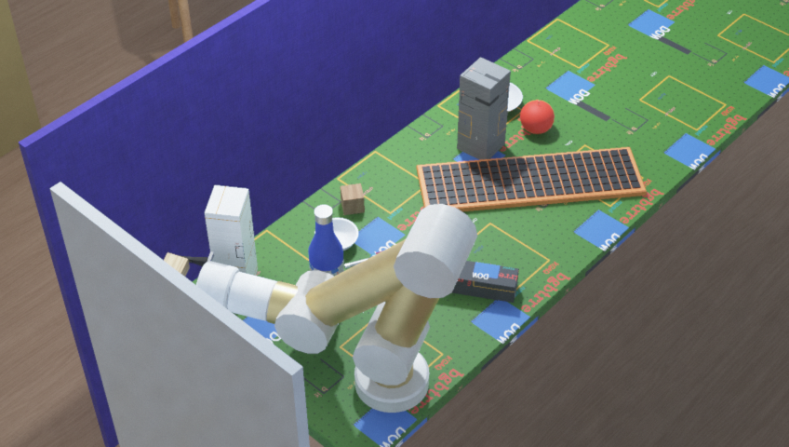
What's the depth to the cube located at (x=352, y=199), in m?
2.43 m

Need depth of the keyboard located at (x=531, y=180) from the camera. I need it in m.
2.51 m

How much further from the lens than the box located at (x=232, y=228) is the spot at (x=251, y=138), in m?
0.61 m

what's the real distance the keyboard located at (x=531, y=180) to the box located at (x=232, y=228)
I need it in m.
0.64 m

